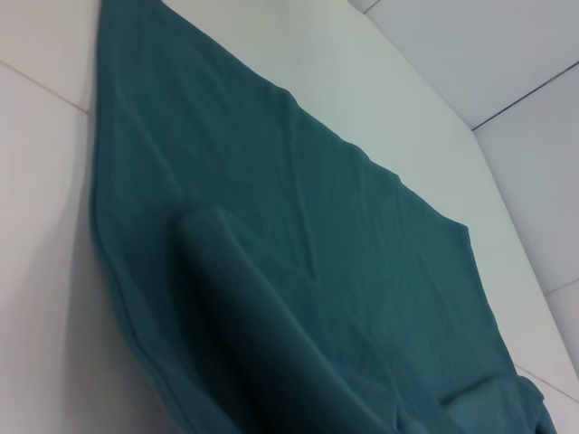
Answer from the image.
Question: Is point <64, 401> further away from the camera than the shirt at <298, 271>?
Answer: Nope

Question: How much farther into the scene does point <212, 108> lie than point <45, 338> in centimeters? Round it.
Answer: 18 cm

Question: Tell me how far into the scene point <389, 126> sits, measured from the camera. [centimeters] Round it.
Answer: 73 cm

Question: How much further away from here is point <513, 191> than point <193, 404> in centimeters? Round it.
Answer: 77 cm

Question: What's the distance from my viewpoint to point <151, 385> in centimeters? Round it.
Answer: 25 cm

